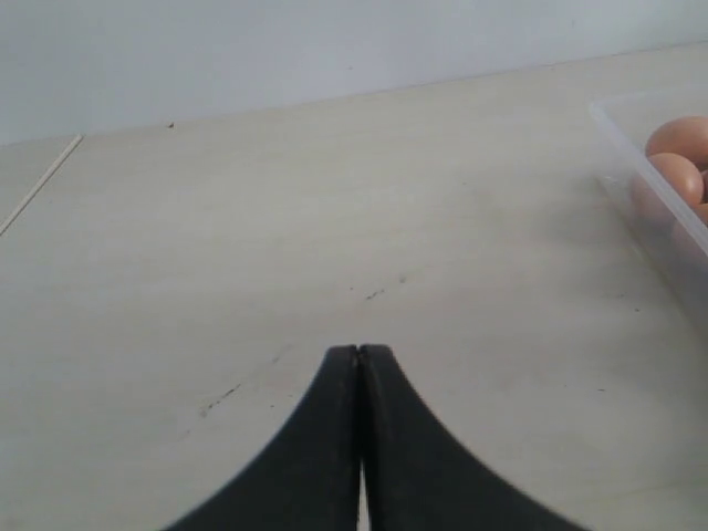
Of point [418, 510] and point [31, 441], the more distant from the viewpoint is point [31, 441].
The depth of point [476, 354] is 0.320 metres.
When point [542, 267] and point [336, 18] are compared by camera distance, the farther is point [336, 18].
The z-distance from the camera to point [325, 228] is 0.447 metres.
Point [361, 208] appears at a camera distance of 0.462 metres.
